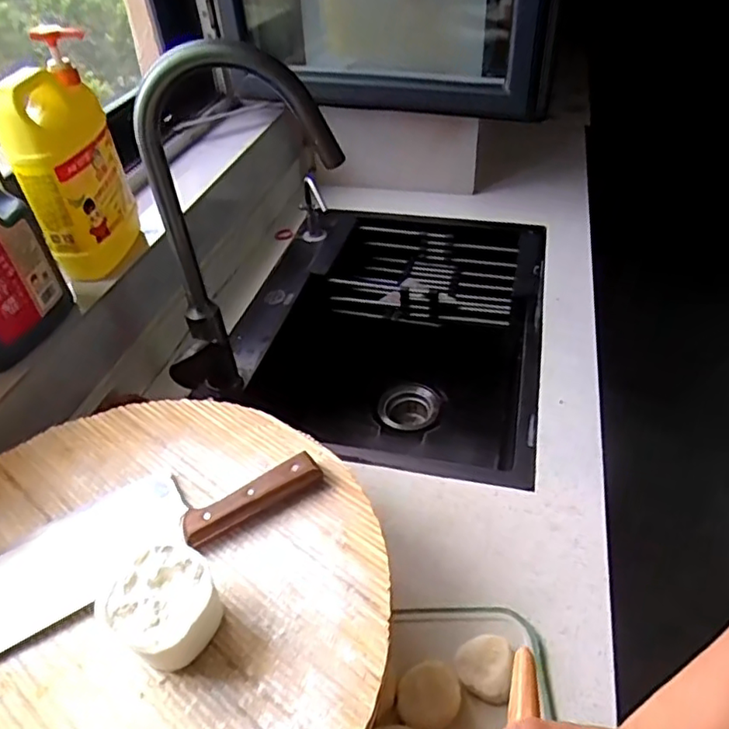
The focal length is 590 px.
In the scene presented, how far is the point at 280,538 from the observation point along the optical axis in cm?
51.2

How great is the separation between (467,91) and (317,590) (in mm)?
874

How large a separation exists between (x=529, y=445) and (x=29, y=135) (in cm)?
68.7

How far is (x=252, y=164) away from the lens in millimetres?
1257

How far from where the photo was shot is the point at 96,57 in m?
1.633

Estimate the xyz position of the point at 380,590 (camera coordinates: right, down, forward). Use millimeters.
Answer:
(13, 177, 465)

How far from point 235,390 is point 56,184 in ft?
1.125

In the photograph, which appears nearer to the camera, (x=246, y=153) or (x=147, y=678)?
(x=147, y=678)

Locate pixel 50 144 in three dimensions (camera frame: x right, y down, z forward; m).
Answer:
(-0.353, -0.247, 0.685)

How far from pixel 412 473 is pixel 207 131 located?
865 millimetres

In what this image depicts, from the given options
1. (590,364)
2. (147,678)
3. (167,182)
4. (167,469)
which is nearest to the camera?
(147,678)

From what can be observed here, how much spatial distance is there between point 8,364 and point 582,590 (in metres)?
0.665

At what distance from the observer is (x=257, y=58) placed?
55.0 centimetres

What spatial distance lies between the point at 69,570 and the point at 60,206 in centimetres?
43.8

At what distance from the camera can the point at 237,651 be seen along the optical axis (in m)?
0.443

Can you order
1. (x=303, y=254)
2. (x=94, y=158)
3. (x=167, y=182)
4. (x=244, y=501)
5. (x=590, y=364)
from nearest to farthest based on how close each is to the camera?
(x=244, y=501) < (x=167, y=182) < (x=94, y=158) < (x=590, y=364) < (x=303, y=254)

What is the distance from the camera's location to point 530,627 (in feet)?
1.845

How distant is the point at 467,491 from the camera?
69.6 cm

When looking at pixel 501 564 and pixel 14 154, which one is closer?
pixel 501 564

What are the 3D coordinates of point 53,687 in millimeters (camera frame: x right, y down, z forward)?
(-223, 232, 438)

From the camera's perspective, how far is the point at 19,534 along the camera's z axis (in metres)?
0.538

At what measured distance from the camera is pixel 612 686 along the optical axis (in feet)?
1.722

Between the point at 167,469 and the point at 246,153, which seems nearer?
the point at 167,469
